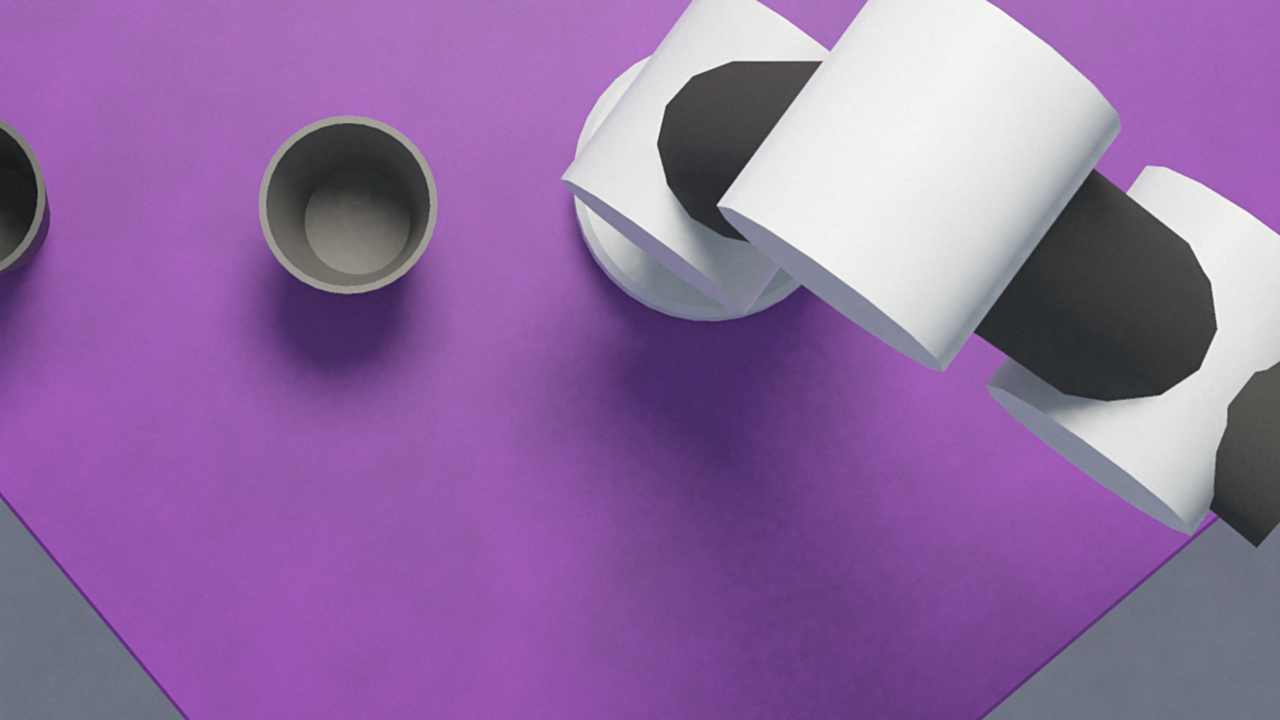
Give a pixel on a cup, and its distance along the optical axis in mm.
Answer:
(348, 204), 1735 mm

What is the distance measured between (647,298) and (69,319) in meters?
0.256

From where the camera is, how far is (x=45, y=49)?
1.739 meters

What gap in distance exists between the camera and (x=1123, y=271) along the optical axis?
133.2cm

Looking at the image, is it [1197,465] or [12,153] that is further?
[12,153]

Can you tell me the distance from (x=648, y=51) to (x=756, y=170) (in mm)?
480

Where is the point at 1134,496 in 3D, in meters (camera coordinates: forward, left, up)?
(1.434, -0.181, -0.050)

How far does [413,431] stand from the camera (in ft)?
5.690

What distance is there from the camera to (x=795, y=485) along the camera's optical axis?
173.8cm

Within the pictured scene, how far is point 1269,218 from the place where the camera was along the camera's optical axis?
174.9 centimetres

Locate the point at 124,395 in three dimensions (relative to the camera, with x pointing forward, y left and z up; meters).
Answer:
(1.732, 0.227, -0.016)

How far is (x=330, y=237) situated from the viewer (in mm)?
1734

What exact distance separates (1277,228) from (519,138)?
1.115ft

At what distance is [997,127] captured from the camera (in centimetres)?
124.8

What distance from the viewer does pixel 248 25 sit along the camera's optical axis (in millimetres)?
1742

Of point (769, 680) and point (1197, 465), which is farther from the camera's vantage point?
point (769, 680)

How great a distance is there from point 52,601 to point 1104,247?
142.9 centimetres
